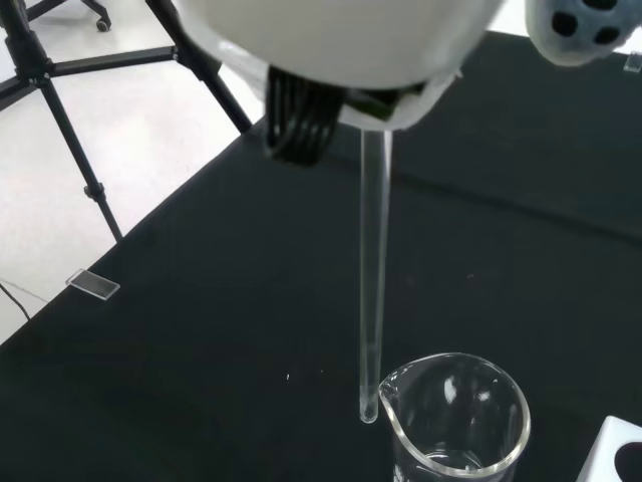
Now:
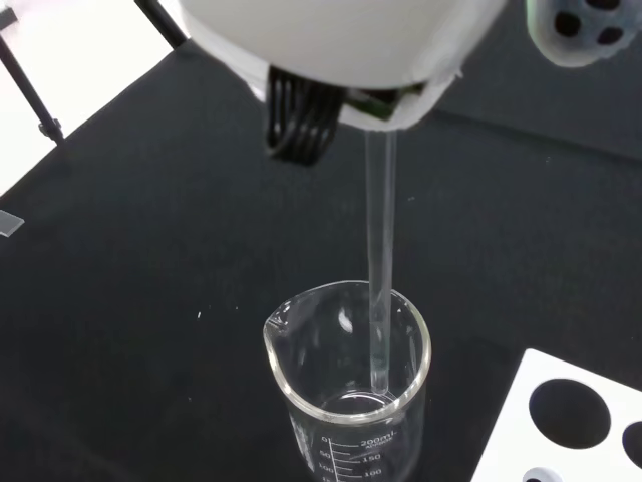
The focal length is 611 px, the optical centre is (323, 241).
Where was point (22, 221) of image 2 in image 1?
[118, 286]
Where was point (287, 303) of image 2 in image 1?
[396, 372]
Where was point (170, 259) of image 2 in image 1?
[255, 325]
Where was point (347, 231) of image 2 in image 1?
[415, 304]
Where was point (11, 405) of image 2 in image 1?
[123, 456]
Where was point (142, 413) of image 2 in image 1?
[244, 466]
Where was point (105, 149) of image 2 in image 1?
[188, 222]
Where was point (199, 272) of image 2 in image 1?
[283, 338]
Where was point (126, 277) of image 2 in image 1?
[218, 341]
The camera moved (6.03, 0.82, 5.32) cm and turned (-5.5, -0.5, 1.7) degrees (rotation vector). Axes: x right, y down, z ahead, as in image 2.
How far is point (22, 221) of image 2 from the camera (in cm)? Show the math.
Match in image 1: (118, 286)
Lens distortion: small
With the camera's turn undone = (118, 286) rotated by (5.5, 0.5, -1.7) degrees = (125, 233)
Parallax in x = 125 − 22 = 103 px
Pixels from centre = 125 − 323 = -198 px
Depth = (focal length × move right − pixels from centre × move ahead) ÷ parallax = (611 × 6.03 − (-198) × 5.32) ÷ 103 = (3684.33 − (-1053.36)) ÷ 103 = 4737.69 ÷ 103 = 46.0 cm
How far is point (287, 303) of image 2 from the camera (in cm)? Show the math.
Match in image 1: (396, 372)
Lens distortion: small
With the camera's turn undone = (396, 372) rotated by (5.5, 0.5, -1.7) degrees = (403, 310)
Parallax in x = 403 − 287 = 116 px
Pixels from centre = 403 − 323 = 80 px
Depth = (focal length × move right − pixels from centre × move ahead) ÷ parallax = (611 × 6.03 − 80 × 5.32) ÷ 116 = (3684.33 − 425.6) ÷ 116 = 3258.73 ÷ 116 = 28.1 cm
